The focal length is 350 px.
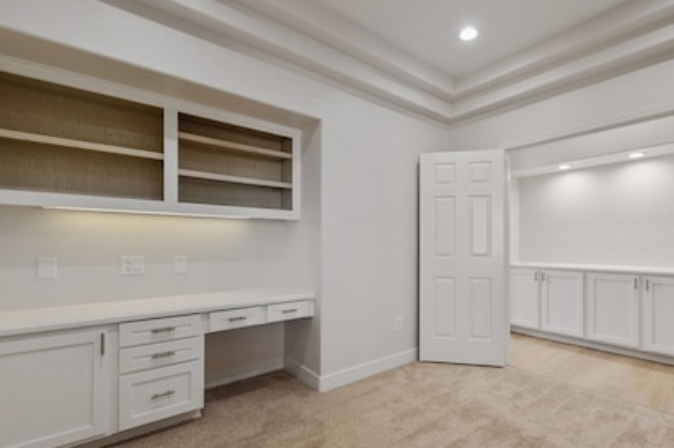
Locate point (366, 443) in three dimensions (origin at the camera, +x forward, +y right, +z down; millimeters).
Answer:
(2081, 200, 1363)

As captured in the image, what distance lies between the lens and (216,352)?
314 centimetres

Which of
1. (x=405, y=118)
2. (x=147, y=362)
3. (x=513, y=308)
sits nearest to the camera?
(x=147, y=362)

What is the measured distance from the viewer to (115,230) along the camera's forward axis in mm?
2772

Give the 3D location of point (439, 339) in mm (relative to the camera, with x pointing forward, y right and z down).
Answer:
(3464, 1092, 1210)

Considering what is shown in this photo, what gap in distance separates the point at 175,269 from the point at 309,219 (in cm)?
113

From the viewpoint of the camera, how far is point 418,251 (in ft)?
12.0

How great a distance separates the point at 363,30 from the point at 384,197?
1.42m

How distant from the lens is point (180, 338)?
8.03 ft

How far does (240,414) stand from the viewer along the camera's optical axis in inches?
101

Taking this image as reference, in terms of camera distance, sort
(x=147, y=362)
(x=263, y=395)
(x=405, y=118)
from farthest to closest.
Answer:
(x=405, y=118)
(x=263, y=395)
(x=147, y=362)

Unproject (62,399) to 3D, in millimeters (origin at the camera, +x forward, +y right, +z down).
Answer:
(2076, -1451, 970)

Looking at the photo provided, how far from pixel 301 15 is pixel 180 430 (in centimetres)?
295

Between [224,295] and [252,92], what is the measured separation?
5.22ft

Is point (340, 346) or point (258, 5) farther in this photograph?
point (340, 346)

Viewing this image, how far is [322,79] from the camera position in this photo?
3.10 meters

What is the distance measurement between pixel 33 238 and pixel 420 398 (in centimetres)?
286

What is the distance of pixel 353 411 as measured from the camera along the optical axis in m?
2.51

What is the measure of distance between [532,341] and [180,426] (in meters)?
3.88

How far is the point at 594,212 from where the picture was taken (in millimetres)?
4209

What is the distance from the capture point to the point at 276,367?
3421mm

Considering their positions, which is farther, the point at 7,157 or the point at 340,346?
the point at 340,346

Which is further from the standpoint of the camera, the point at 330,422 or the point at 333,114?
the point at 333,114
